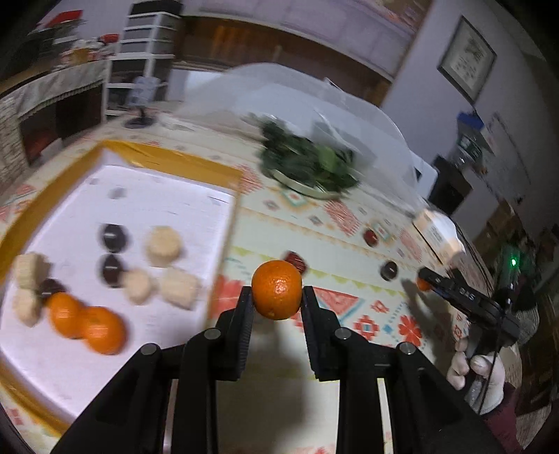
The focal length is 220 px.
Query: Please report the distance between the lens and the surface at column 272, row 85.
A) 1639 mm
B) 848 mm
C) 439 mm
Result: C)
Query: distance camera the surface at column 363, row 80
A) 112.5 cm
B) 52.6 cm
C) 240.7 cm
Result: A)
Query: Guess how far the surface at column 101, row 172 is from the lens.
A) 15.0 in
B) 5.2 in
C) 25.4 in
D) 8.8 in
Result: D)
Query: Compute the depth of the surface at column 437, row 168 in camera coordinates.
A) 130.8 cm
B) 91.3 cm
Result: A)
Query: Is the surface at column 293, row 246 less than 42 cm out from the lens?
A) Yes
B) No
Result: A)
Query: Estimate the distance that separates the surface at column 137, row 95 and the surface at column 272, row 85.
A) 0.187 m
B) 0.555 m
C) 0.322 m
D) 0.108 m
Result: C)
